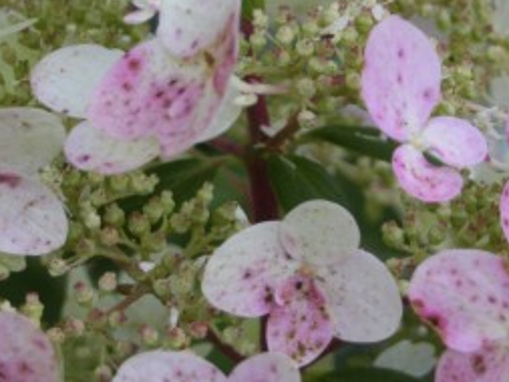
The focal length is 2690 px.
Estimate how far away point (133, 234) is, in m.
0.425
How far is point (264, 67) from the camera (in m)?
0.411
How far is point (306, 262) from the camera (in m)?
0.410
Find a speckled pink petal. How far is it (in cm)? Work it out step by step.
Position in the image: (401, 77)
Edge pixels: (397, 17), (403, 139)
Span in the image = sqrt((403 - 397)^2 + (139 - 17)^2) = 122 px
Actual span: about 1.8 cm
Distance from the camera = focal length * actual span / span in the image = 2690 * 1.8 / 122 = 39.7 cm
